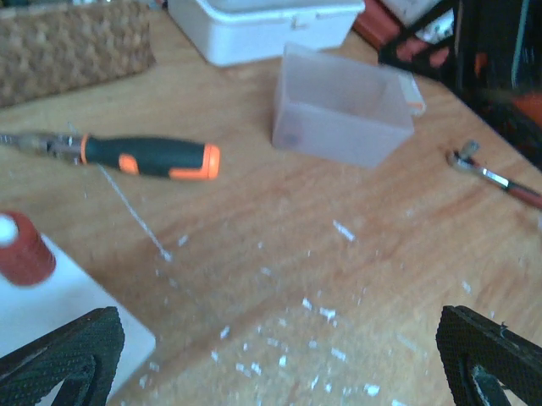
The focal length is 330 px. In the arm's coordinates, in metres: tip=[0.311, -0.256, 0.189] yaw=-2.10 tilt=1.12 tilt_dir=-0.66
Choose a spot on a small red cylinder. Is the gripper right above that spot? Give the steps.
Small red cylinder: pixel (21, 250)
Where the gripper would land: (215, 400)
Error right in the picture ≈ -0.126 m
Error up in the picture ≈ 0.063 m
Picture right, in the arm's axes = (cos(yaw), sin(yaw)) = (cos(-2.10), sin(-2.10)) = (-0.505, -0.863)
Picture up, in the arm's axes = (-sin(yaw), cos(yaw)) = (0.863, -0.505)
Move = error right × picture right + error up × picture up = -0.126 × (-0.505, -0.863) + 0.063 × (0.863, -0.505) = (0.118, 0.077) m
Goal = tip + move = (0.311, -0.256) + (0.118, 0.077) = (0.429, -0.179) m
Distance to move = √(0.118² + 0.077²) = 0.141 m
Lined up (within 0.02 m)? 0.141 ≥ 0.02, so no
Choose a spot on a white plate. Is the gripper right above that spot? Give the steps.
White plate: pixel (59, 299)
Where the gripper would land: (215, 400)
Error right in the picture ≈ -0.113 m
Error up in the picture ≈ 0.053 m
Picture right, in the arm's axes = (cos(yaw), sin(yaw)) = (cos(-2.10), sin(-2.10)) = (-0.505, -0.863)
Picture up, in the arm's axes = (-sin(yaw), cos(yaw)) = (0.863, -0.505)
Move = error right × picture right + error up × picture up = -0.113 × (-0.505, -0.863) + 0.053 × (0.863, -0.505) = (0.103, 0.071) m
Goal = tip + move = (0.311, -0.256) + (0.103, 0.071) = (0.414, -0.185) m
Distance to move = √(0.103² + 0.071²) = 0.125 m
Lined up (within 0.02 m)? 0.125 ≥ 0.02, so no
